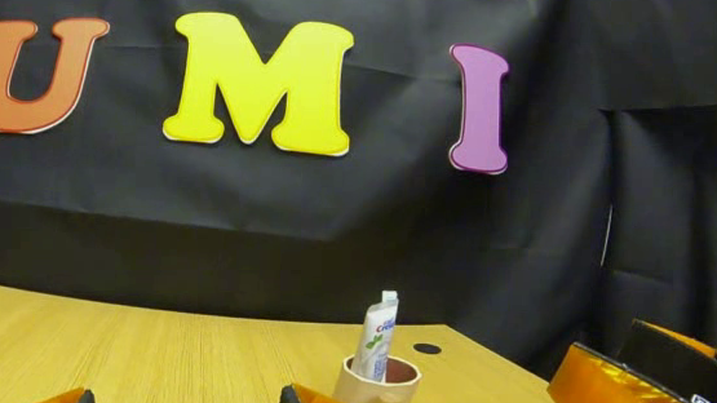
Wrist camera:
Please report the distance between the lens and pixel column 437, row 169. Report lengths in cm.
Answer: 74.1
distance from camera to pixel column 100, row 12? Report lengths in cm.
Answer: 54.9
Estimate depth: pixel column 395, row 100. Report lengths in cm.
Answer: 72.6
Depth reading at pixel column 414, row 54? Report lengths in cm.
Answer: 74.9
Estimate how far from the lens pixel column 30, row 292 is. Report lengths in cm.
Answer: 48.2
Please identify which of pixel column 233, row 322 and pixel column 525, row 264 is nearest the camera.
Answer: pixel column 233, row 322
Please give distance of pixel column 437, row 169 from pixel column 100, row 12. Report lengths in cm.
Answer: 67.2
